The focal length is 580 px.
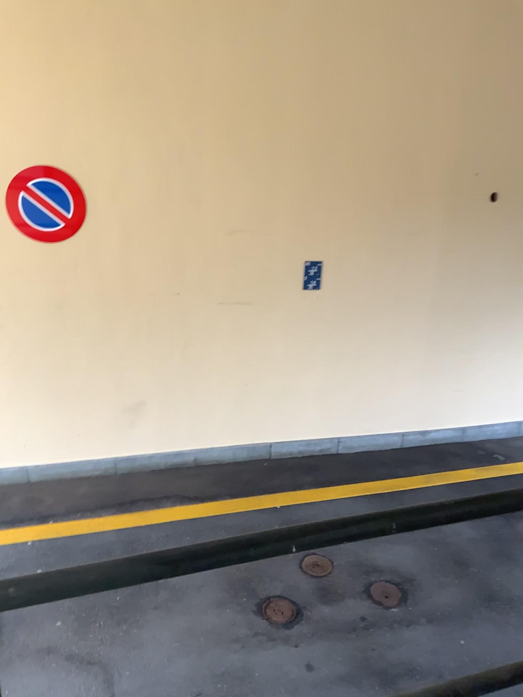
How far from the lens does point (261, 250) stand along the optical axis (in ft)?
14.1

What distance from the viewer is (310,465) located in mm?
4770

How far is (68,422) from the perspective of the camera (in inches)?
169

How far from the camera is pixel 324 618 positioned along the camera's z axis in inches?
125

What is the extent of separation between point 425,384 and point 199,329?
2022mm

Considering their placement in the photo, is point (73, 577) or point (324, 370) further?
point (324, 370)

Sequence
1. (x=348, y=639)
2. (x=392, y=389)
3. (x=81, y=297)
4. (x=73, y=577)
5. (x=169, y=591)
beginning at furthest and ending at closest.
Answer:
(x=392, y=389) > (x=81, y=297) > (x=169, y=591) > (x=348, y=639) > (x=73, y=577)

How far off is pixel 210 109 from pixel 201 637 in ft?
10.6

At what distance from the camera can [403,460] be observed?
4848mm

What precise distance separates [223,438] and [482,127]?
3147 mm

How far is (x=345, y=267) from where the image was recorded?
14.8ft

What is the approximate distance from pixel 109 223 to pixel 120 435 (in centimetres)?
161

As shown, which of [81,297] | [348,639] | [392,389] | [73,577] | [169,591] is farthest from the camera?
[392,389]

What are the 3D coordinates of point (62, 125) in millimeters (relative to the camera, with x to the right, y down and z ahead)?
(-1261, -1375, 3676)

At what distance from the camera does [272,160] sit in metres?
4.09

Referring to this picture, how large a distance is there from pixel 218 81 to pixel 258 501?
2.99 meters

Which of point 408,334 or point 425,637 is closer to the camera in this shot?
point 425,637

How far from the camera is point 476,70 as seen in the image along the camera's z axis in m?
4.28

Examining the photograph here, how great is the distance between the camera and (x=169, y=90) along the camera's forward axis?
12.4 ft

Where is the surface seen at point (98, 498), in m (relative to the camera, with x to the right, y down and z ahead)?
(-1.18, 1.14, 4.19)

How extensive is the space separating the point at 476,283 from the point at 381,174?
127 cm

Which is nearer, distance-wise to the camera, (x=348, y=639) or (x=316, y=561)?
(x=348, y=639)

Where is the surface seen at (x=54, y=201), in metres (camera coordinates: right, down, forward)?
(-1.36, -0.92, 3.80)
